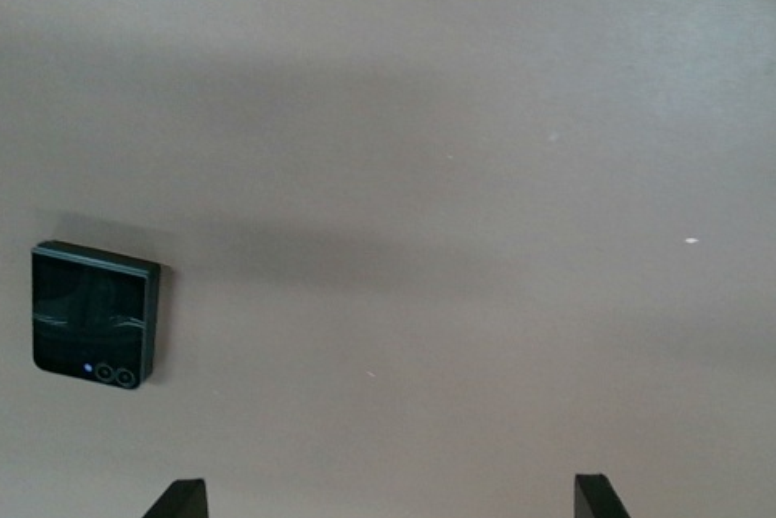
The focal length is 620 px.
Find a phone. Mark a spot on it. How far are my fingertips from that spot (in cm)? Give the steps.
Where the fingertips would meet: at (391, 488), depth ≈ 16.4 cm
Phone: at (97, 312), depth ≈ 37.3 cm
Ahead = object depth - fingertip depth = 37.3 - 16.4 = 20.9 cm
Right of the fingertips ≈ -19.2 cm
Down from the fingertips ≈ -2.9 cm
Total distance = √(ahead² + right² + down²) = √(20.9² + (-19.2)² + (-2.9)²) = 28.5 cm
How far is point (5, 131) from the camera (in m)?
0.358
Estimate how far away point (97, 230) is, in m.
0.373
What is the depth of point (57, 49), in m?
0.342
